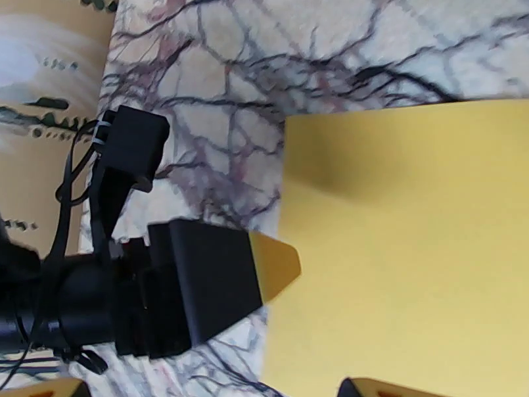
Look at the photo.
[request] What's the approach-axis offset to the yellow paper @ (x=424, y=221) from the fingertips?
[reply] Roughly 11 centimetres.
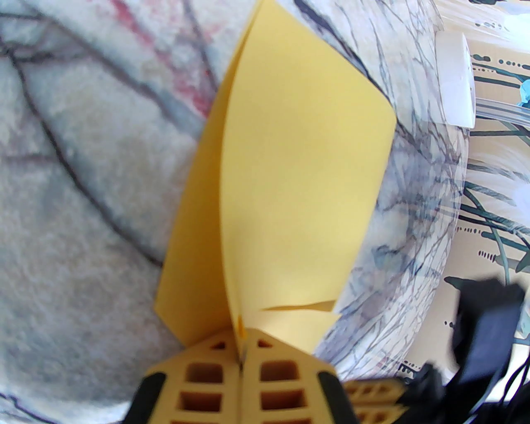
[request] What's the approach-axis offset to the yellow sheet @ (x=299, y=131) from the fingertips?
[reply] Roughly 3 centimetres.
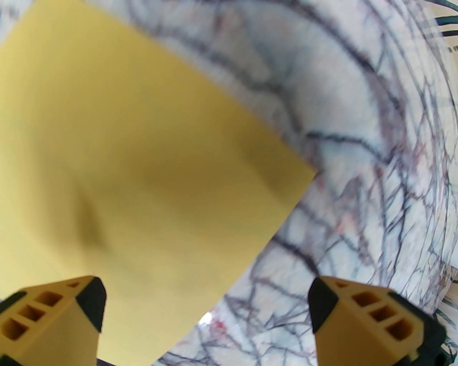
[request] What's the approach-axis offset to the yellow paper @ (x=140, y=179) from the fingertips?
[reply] Roughly 3 centimetres.
